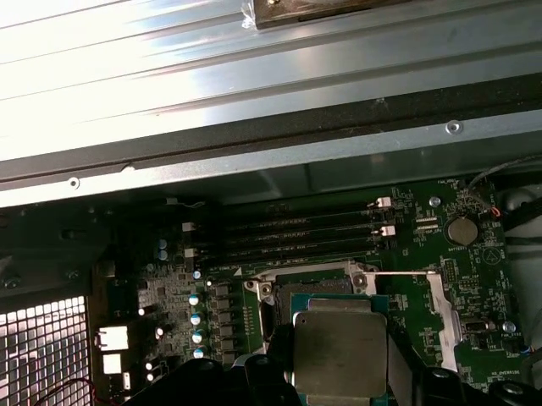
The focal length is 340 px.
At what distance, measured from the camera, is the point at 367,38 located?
0.933 ft

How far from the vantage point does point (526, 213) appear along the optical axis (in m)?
0.25

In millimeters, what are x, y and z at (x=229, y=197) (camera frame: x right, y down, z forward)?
(-29, -9, 249)

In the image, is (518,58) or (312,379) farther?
(518,58)

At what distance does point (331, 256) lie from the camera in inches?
10.04

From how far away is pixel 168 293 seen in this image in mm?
272

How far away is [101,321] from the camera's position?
253 mm

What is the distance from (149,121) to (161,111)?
0.048 feet

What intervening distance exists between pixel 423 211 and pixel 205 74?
0.724 feet

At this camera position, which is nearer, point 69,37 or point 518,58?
point 518,58

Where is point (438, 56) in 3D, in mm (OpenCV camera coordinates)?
(139, -126, 273)

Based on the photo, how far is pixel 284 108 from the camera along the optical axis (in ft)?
0.95

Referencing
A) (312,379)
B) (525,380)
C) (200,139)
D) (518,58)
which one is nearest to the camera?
(200,139)

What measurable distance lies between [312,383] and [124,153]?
124 mm

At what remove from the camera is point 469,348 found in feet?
0.77

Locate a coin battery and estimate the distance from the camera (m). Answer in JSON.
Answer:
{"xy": [461, 229], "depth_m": 0.239}

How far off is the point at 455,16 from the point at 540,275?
216mm

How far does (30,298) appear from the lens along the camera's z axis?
7.76 inches
